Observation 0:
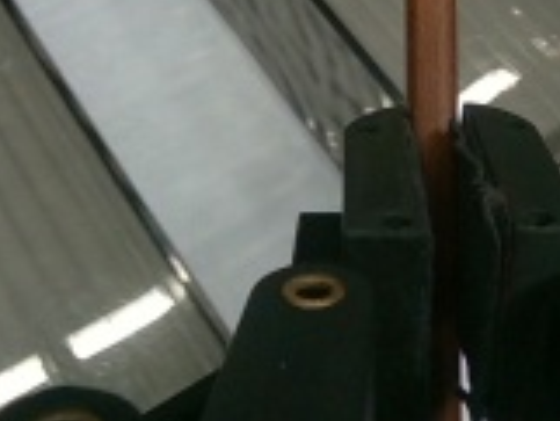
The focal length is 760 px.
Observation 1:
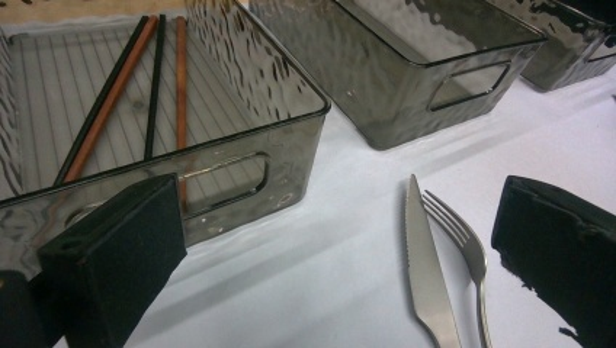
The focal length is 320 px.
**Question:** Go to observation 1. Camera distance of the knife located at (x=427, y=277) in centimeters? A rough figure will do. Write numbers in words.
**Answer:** eighteen centimetres

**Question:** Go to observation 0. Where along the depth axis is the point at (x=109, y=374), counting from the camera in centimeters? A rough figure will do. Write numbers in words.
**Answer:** twenty-four centimetres

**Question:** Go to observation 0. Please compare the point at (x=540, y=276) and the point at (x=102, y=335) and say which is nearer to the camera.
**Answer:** the point at (x=540, y=276)

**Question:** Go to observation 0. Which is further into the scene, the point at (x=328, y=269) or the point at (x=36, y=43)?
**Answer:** the point at (x=36, y=43)

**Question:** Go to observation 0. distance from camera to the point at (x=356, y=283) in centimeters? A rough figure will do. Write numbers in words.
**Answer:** seven centimetres

